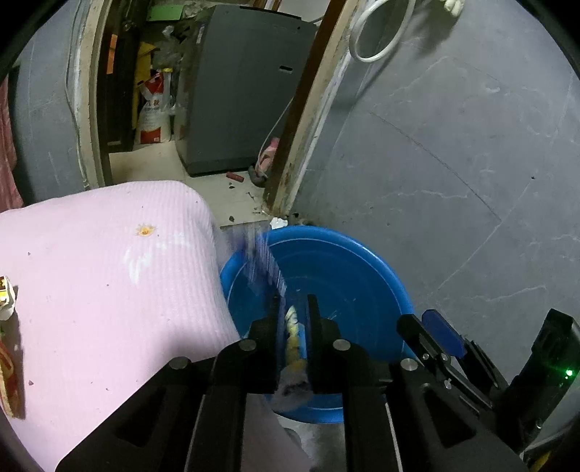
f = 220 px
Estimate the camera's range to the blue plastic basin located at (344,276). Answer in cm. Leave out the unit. 36.6
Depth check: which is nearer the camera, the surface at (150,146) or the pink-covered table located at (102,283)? pink-covered table located at (102,283)
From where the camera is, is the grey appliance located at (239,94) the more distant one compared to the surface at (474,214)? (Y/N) Y
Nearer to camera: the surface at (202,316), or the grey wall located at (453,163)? surface at (202,316)
